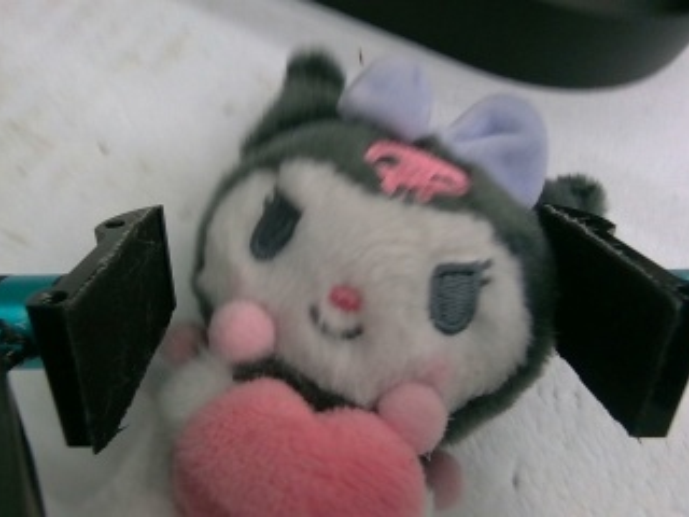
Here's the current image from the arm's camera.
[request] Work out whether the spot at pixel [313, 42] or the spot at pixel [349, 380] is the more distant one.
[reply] The spot at pixel [313, 42]
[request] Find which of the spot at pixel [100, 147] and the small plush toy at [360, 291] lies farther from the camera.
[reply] The spot at pixel [100, 147]
